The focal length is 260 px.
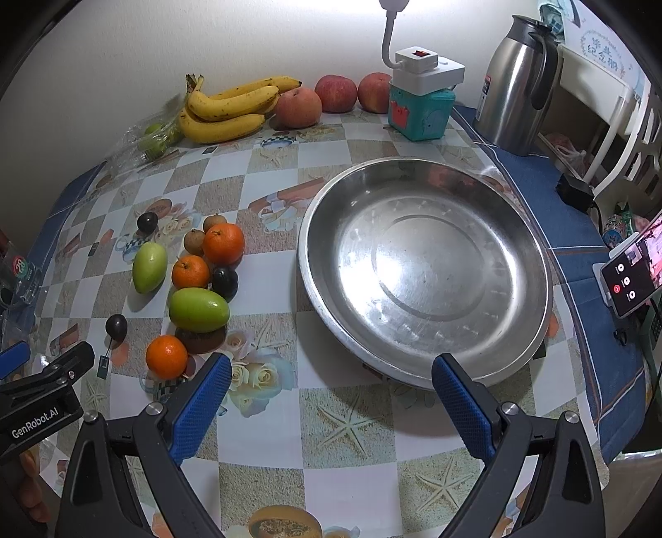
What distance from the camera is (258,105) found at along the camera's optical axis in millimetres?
312

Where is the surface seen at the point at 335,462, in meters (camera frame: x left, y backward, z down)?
(-0.004, -0.146, 0.125)

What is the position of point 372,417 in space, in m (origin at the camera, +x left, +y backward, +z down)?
(-0.030, -0.161, 0.094)

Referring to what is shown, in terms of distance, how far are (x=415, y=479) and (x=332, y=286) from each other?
0.164 metres

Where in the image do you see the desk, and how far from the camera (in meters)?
[265,418], 0.163 meters

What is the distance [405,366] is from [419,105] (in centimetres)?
31.4

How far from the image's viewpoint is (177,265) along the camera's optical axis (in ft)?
0.645

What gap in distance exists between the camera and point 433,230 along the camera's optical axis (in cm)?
23.6

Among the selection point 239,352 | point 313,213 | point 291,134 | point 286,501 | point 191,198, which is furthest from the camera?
point 291,134

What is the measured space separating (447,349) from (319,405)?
10.7 cm

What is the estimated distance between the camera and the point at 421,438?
151 mm

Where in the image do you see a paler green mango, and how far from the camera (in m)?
(149, 267), 0.197 m

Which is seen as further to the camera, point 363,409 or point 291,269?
point 291,269

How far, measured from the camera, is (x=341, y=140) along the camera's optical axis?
1.026 feet

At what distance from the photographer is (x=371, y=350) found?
16.0 cm

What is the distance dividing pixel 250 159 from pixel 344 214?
0.170 metres

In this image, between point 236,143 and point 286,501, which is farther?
point 236,143

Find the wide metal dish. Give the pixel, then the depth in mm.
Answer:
(426, 265), 218 mm

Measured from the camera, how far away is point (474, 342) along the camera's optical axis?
0.592 feet

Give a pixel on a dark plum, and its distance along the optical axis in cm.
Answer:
[224,282], 19.9 cm

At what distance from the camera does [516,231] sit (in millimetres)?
207
